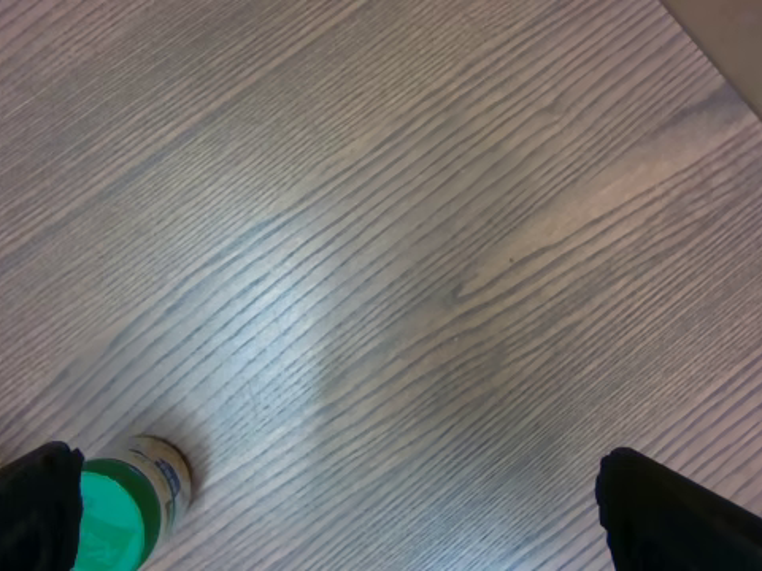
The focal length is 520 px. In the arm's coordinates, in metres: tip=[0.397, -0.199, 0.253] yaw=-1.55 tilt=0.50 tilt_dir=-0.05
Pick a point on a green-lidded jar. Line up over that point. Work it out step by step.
Green-lidded jar: at (137, 481)
Going straight down, the gripper lands at: (339, 361)
Offset right in the picture ≈ -0.109 m
Offset up in the picture ≈ -0.058 m
Picture right, in the arm's axes = (cos(yaw), sin(yaw)) = (cos(-1.55), sin(-1.55)) = (0.021, -1.000)
Picture up, in the arm's axes = (-sin(yaw), cos(yaw)) = (1.000, 0.021)
Move = offset right × picture right + offset up × picture up = -0.109 × (0.021, -1.000) + (-0.058) × (1.000, 0.021) = (-0.060, 0.108) m
Target = tip + move = (0.397, -0.199) + (-0.060, 0.108) = (0.337, -0.091) m
Length of the move = √((-0.060)² + 0.108²) = 0.124 m
Already lined up (within 0.02 m)? 0.124 ≥ 0.02, so no
